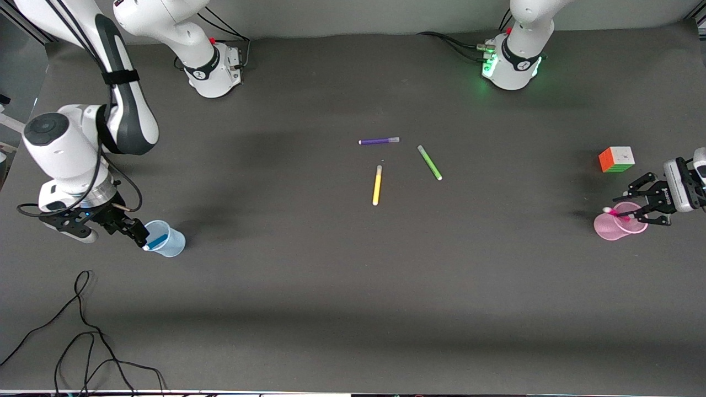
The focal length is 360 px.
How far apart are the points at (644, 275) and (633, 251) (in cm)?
6.9
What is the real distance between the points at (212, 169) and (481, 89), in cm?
93.8
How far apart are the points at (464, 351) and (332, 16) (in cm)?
116.2
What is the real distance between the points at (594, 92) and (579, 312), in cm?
73.2
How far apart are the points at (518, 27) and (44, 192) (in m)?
1.226
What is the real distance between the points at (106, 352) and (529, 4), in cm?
143.3
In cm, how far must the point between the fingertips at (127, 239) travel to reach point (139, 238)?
9.4
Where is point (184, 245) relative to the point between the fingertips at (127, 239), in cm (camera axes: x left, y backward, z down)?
-4.9, -19.4, 4.2
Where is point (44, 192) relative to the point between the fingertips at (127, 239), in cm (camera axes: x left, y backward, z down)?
5.1, 17.9, -11.2
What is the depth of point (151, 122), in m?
0.727
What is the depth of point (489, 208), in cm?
108.4
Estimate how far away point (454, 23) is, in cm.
130.9
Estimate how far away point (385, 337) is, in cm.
97.1
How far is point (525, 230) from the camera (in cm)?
105.3
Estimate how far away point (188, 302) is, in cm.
101.6
